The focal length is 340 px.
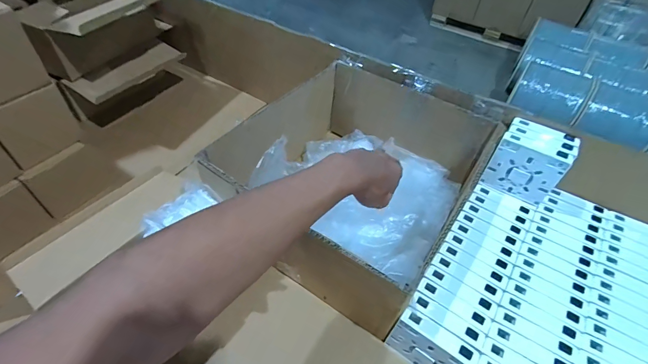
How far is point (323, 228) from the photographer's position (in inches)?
17.88

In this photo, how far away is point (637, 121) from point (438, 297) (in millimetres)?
1889

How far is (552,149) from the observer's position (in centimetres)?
43.8

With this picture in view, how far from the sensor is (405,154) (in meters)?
0.607

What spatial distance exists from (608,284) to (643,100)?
1911mm

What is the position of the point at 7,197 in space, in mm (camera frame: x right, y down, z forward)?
(-416, 21, 442)

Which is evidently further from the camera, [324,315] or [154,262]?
[324,315]

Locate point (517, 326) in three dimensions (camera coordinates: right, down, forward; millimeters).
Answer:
(215, 160, 374)

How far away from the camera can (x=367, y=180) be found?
14.79 inches

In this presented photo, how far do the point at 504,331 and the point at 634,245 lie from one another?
0.247 metres

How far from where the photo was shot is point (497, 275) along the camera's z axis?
41.2 centimetres

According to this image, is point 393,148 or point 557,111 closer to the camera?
point 393,148

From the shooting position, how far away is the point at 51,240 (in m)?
0.412

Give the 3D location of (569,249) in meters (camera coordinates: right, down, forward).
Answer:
(0.323, 0.089, 0.444)

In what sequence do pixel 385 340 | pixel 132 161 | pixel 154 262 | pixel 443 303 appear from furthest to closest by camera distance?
1. pixel 132 161
2. pixel 385 340
3. pixel 443 303
4. pixel 154 262

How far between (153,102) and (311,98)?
1.237 ft

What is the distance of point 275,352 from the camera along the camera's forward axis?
418 mm

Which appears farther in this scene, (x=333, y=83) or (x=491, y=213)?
(x=333, y=83)

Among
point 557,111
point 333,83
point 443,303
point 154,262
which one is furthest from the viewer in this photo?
point 557,111

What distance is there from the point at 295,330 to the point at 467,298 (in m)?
0.217

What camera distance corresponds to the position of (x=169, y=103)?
0.769 m

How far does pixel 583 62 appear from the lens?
197.2 cm

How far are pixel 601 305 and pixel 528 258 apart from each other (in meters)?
0.088
